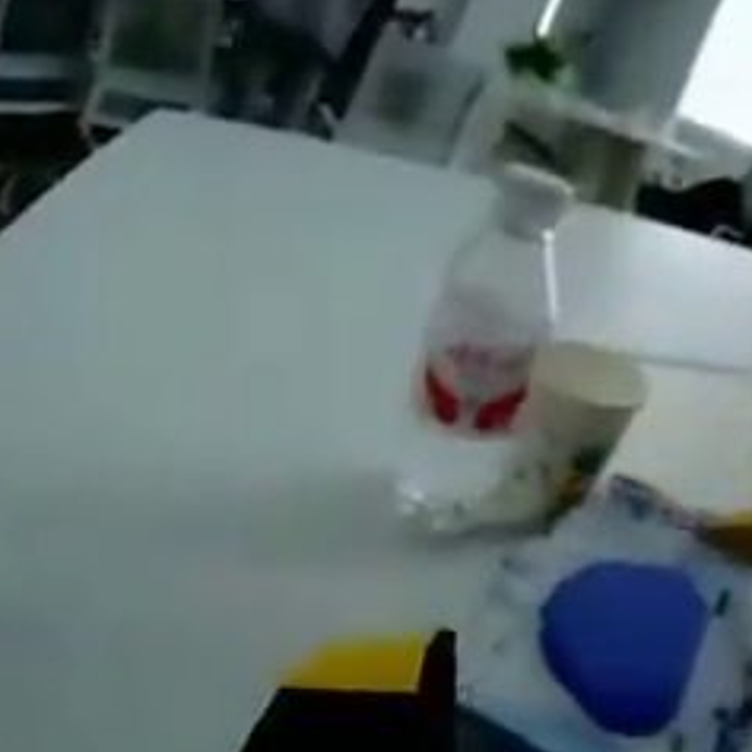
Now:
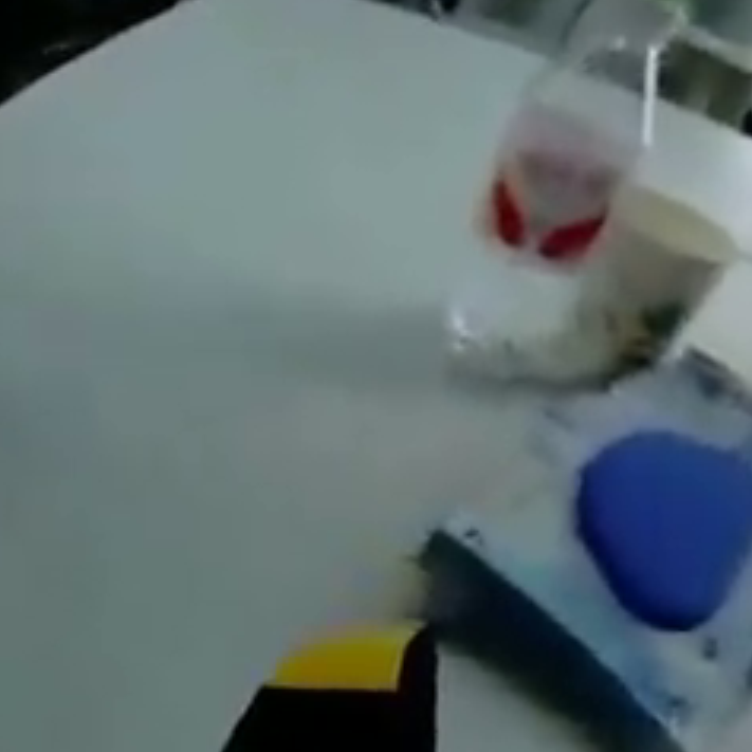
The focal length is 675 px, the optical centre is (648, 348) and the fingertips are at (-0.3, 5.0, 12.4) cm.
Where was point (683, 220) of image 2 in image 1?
[595, 367]
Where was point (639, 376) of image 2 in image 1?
[575, 512]
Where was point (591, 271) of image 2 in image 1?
[521, 433]
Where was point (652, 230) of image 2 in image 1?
[569, 387]
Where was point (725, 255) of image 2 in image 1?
[637, 396]
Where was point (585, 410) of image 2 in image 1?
[534, 555]
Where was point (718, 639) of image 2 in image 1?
[682, 735]
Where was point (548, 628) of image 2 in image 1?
out of view
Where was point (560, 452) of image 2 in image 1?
[520, 597]
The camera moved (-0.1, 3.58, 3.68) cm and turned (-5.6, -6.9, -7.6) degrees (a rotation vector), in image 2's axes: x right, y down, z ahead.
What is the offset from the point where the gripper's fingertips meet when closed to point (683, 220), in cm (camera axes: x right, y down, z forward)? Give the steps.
Match in image 1: (595, 367)
Lens distortion: small
Without the rotation = (595, 367) rotated by (5.6, 6.9, 7.6) degrees = (679, 299)
Parallax in y = 299 - 220 = 79 px
Pixels from centre = 299 - 348 = -49 px
Depth = (focal length · move down - pixels from centre · move ahead) / parallax = (675 · 3.58 - (-49) · 3.68) / 79 = (2416.5 - (-180.32)) / 79 = 2596.82 / 79 = 32.9 cm
Right of the camera = (x - centre x) · depth / focal length = (683 - 648) · 32.9 / 675 = 1.7 cm
Down from the camera = (y - centre y) · depth / focal length = (220 - 348) · 32.9 / 675 = -6.2 cm
Offset = (right, down, depth) - fingertips = (1.7, -6.2, 32.9) - (-0.3, 5.0, 12.4) = (2.0, -11.2, 20.5) cm
Between the fingers? no
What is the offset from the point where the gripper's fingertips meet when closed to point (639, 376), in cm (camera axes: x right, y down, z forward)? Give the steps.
Match in image 1: (575, 512)
Lens distortion: too large to triangulate
Estimated depth ≈ 32.5 cm
Right of the camera = (x - centre x) · depth / focal length = (639 - 648) · 32.5 / 675 = -0.4 cm
Down from the camera = (y - centre y) · depth / focal length = (376 - 348) · 32.5 / 675 = 1.3 cm
Offset = (right, down, depth) - fingertips = (-0.4, 1.3, 32.5) - (-0.3, 5.0, 12.4) = (-0.1, -3.7, 20.1) cm
Between the fingers? no
